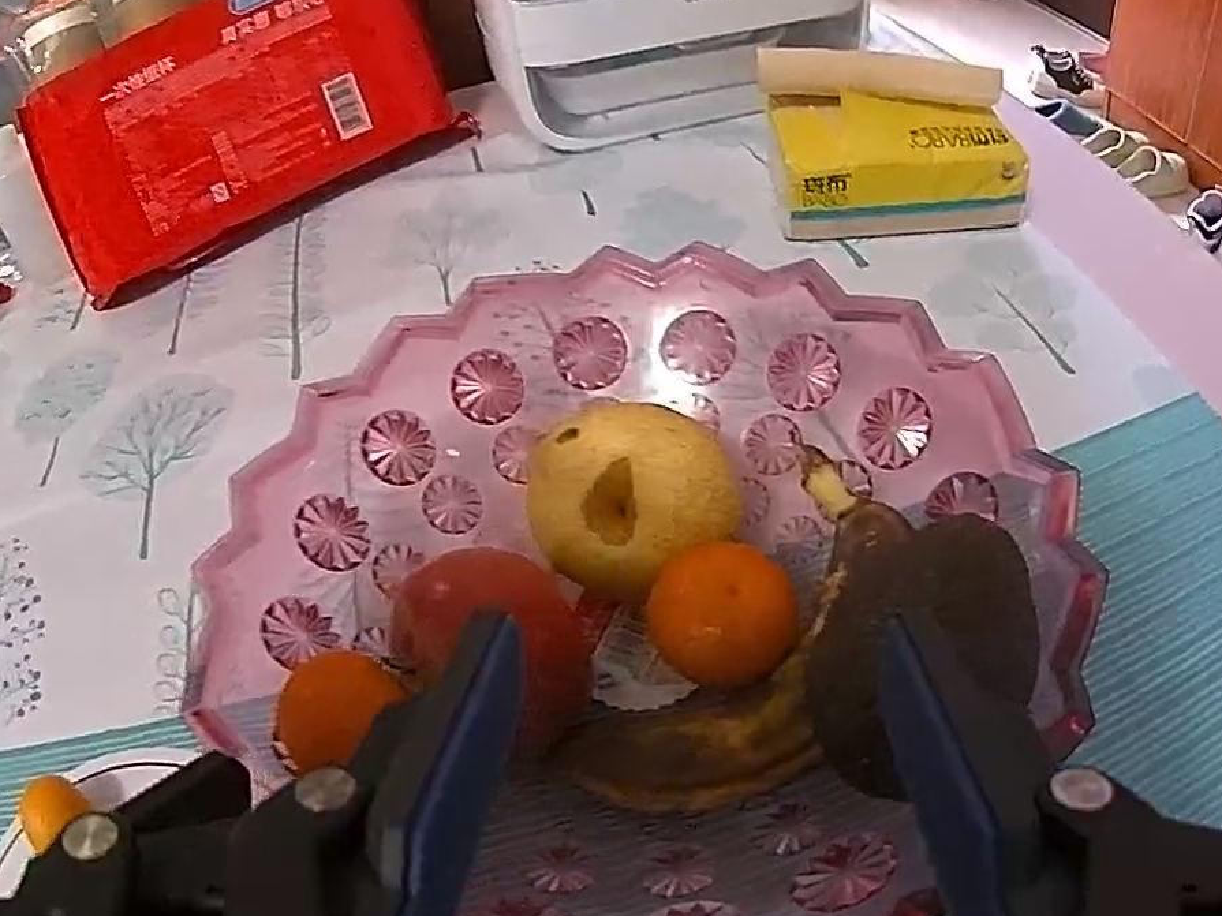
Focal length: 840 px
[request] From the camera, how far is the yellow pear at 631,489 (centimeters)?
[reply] 26.9 cm
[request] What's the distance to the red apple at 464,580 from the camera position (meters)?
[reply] 0.229 m
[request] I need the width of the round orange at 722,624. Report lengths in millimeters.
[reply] 45 mm
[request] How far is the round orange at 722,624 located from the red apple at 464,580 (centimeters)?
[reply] 7.5 cm
